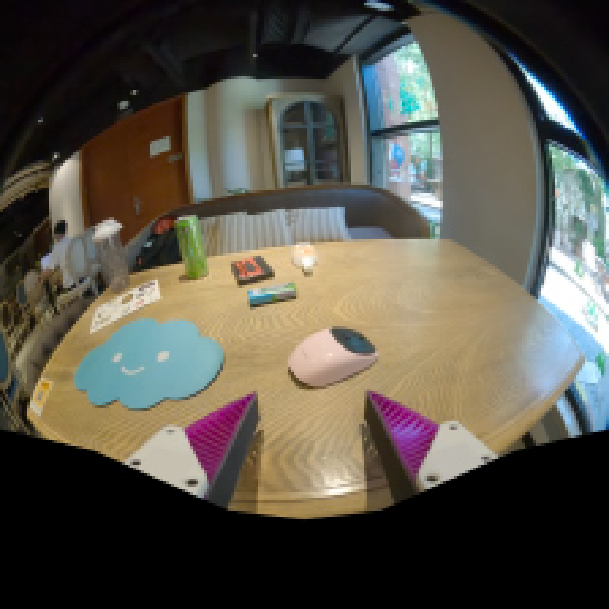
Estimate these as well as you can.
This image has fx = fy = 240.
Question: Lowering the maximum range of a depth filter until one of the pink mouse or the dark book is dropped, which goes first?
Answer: the dark book

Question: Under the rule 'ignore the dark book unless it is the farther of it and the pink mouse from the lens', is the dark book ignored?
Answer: no

